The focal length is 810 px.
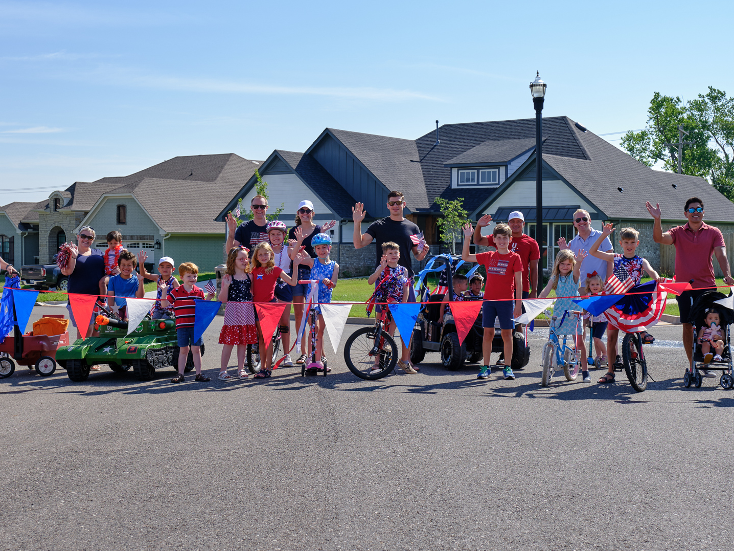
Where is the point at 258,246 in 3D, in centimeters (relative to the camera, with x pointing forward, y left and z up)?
(1042, 138, 37)

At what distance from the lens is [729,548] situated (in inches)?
166

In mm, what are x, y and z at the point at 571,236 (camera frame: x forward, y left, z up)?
(34735, -8877, 1685)

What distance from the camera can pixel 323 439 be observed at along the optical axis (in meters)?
6.70

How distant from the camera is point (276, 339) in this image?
11074 mm

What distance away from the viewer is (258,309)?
10413 mm

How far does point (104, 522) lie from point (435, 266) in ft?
23.8

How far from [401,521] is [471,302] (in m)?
5.83

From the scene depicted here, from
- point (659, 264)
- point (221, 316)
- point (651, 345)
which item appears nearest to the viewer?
point (651, 345)

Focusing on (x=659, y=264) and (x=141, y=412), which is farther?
(x=659, y=264)

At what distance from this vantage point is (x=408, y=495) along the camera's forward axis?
16.9 ft

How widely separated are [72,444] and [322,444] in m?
2.02

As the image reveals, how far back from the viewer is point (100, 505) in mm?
5072

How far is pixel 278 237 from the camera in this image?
10861 millimetres

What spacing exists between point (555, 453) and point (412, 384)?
3.66 metres

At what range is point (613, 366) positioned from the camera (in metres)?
9.60

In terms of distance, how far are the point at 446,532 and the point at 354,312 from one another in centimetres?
1745

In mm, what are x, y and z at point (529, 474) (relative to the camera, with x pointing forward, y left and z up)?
(5577, -1125, -1368)

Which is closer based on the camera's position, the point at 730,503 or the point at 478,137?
the point at 730,503

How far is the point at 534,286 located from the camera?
36.4ft

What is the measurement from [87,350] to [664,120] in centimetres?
7349

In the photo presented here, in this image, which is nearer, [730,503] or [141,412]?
[730,503]

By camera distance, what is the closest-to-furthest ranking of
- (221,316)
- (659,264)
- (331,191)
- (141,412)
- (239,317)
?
(141,412), (239,317), (221,316), (659,264), (331,191)
